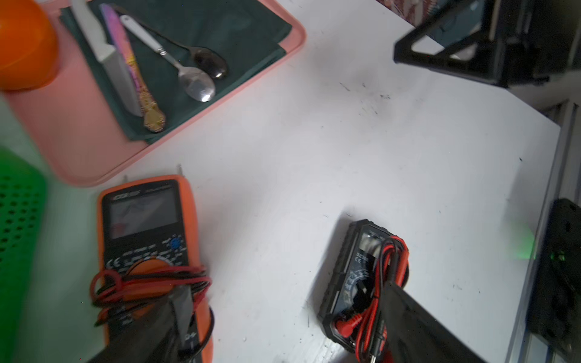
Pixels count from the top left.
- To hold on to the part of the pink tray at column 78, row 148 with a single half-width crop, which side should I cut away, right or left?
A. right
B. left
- A
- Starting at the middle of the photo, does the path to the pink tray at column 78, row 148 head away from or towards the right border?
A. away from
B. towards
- A
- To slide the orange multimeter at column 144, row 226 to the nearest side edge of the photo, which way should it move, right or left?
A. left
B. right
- A
